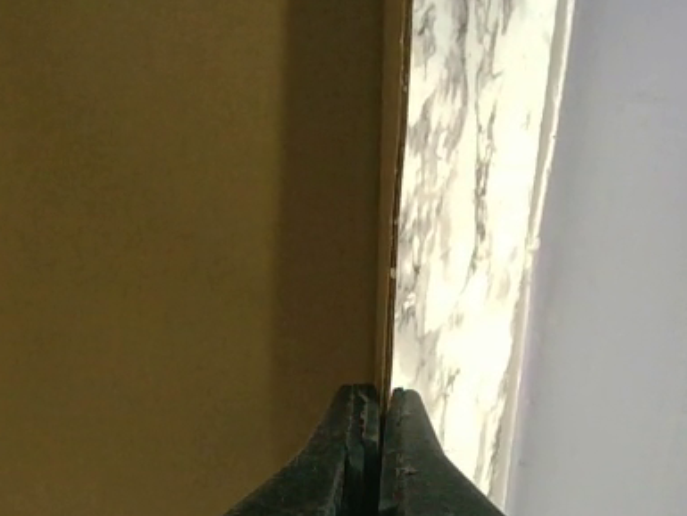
depth order point [306, 461] vs the raised wall at [395, 140] - farther	the raised wall at [395, 140]
point [614, 208] to the raised wall at [395, 140] straight line	426 mm
point [523, 304] distance from lens	545 mm
distance from camera to point [664, 184]	509 mm
point [607, 338] depth (from camera)	539 mm
